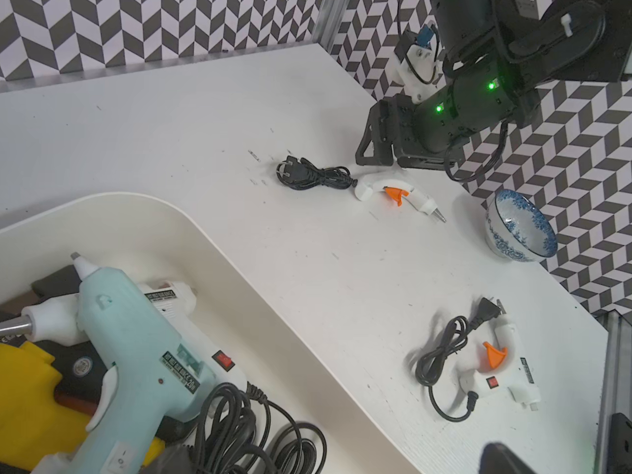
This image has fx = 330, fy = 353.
Estimate the distance from the camera to point 64,131. Answer in a sentence. -> The photo places point 64,131 at a depth of 32.7 cm.
Estimate the distance from the camera to point 557,356. Answer in a sentence. -> The photo places point 557,356 at a depth of 44.9 cm.
Estimate the distance from the camera to point 425,277. Answer in a sentence. -> The photo places point 425,277 at a depth of 42.7 cm.
Estimate the distance from the camera to point 347,210. Answer in a sentence. -> The photo places point 347,210 at a depth of 43.6 cm.
Estimate the distance from the camera to point 216,469. Answer in a sentence. -> The photo places point 216,469 at a depth of 16.8 cm.
